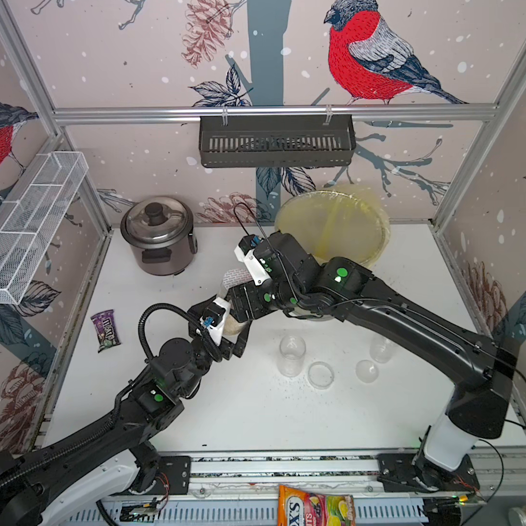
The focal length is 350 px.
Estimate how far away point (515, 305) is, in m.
0.887
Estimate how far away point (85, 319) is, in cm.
101.0
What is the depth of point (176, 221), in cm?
100.0
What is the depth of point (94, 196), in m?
1.168
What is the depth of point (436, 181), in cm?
114.7
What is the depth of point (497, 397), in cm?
40.6
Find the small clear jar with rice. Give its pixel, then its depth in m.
(292, 347), 0.848 m
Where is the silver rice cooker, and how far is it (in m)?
(158, 231), 0.994 m
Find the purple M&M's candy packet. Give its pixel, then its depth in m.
(107, 336), 0.950 m
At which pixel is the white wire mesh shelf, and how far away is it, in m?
(1, 275), 0.711 m
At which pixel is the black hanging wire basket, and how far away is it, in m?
(295, 141), 1.084 m
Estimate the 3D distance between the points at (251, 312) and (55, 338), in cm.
69.3
